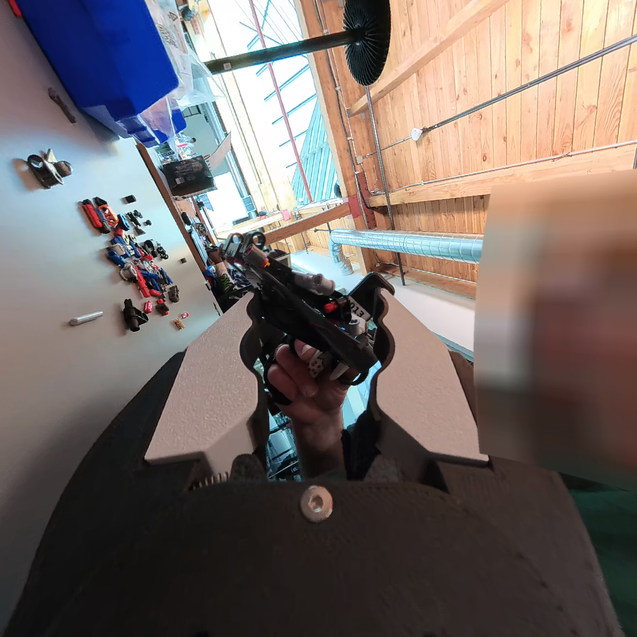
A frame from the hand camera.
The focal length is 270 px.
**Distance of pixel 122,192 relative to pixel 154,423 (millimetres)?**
About 326 mm.

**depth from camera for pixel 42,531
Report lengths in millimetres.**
About 72 mm.

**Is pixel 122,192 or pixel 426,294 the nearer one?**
Pixel 122,192.

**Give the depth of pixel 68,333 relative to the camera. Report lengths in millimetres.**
About 114 mm.

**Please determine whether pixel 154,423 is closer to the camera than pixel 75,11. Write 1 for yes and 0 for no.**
1

